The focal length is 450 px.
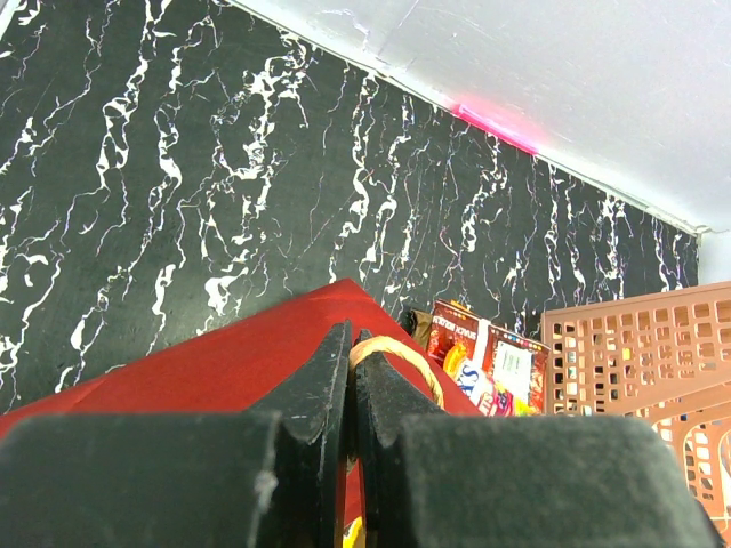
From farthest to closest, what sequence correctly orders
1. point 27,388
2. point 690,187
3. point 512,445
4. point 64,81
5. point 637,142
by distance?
point 690,187 > point 637,142 > point 64,81 > point 27,388 > point 512,445

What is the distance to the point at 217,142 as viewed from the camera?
0.49 metres

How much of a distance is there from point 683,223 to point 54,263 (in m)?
1.02

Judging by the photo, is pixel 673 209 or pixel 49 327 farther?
pixel 673 209

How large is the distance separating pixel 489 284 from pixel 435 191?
14.9 cm

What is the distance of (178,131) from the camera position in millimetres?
476

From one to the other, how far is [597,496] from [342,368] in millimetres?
79

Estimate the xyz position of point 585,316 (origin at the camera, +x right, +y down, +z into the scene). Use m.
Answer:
(0.300, 0.052, 0.584)

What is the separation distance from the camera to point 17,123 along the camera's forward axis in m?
0.41

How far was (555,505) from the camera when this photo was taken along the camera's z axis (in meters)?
0.03

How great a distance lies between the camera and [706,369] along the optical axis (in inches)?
17.55

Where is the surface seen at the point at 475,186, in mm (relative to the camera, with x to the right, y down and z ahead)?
(170, -130, 644)

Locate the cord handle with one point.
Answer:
(394,352)

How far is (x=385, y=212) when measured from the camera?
56.8 cm

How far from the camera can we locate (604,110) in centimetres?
63.2

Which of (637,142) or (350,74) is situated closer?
(350,74)

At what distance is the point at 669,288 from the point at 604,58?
45.8 cm

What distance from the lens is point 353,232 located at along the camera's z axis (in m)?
0.54
